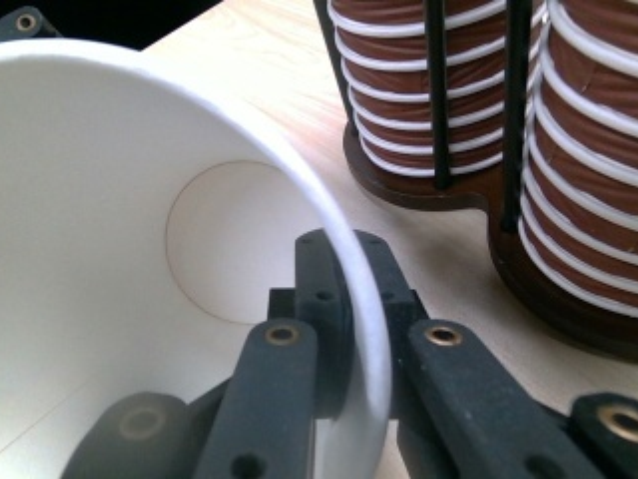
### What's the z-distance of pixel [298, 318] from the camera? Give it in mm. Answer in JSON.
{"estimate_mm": 78}

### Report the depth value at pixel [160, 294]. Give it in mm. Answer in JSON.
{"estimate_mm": 174}

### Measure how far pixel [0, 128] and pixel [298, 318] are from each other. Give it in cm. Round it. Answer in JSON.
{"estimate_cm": 8}

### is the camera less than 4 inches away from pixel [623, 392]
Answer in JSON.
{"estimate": false}

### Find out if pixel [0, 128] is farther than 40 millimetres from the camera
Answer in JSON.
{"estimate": true}

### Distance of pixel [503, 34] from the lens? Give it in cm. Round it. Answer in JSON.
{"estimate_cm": 16}

